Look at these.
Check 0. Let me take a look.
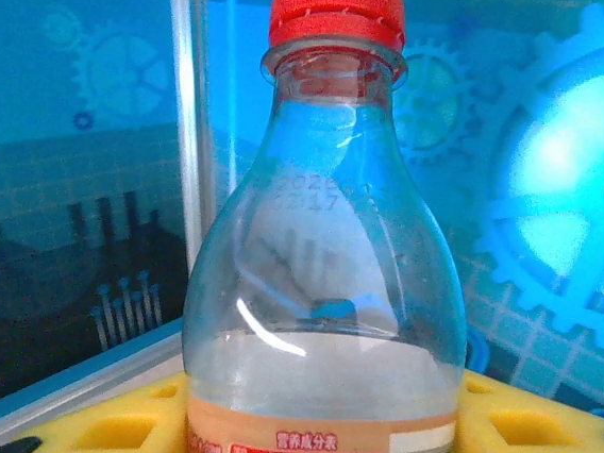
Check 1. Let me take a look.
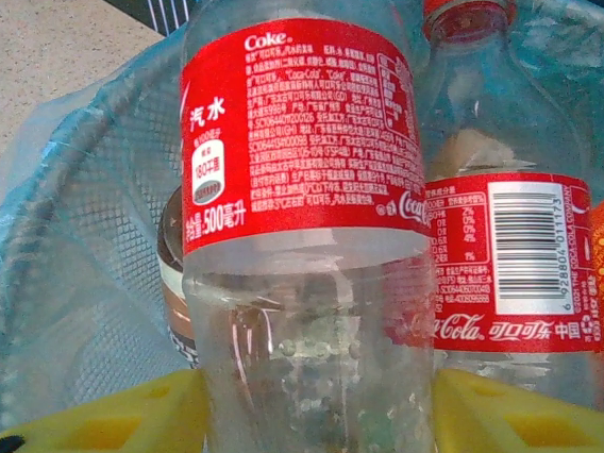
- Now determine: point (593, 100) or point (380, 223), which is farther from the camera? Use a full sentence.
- Ranking point (593, 100) and point (380, 223) by depth, the farther comes out as point (593, 100).
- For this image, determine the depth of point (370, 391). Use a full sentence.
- From the viewpoint of this photo, point (370, 391) is 7.2 cm away.
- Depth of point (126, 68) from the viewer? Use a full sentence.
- The camera is separated from point (126, 68) by 12.5 cm.
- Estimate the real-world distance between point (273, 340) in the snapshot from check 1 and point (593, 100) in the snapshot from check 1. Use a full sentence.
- Point (273, 340) in the snapshot from check 1 and point (593, 100) in the snapshot from check 1 sit about 16.4 cm from each other.
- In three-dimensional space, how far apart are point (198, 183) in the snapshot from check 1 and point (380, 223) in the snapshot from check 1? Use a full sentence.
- From point (198, 183) in the snapshot from check 1 to point (380, 223) in the snapshot from check 1 it is 3.6 cm.
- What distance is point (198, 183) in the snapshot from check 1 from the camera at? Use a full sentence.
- The camera is separated from point (198, 183) in the snapshot from check 1 by 8.3 cm.
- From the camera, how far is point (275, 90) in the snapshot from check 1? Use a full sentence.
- Looking through the camera, point (275, 90) in the snapshot from check 1 is about 7.7 cm away.
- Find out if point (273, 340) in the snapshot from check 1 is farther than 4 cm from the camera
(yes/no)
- Yes.
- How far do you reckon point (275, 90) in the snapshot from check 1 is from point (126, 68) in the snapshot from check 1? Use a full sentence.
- Measured point to point, point (275, 90) in the snapshot from check 1 and point (126, 68) in the snapshot from check 1 are 7.1 cm apart.
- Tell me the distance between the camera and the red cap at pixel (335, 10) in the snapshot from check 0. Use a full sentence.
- The z-distance from the camera to the red cap at pixel (335, 10) in the snapshot from check 0 is 8.5 cm.
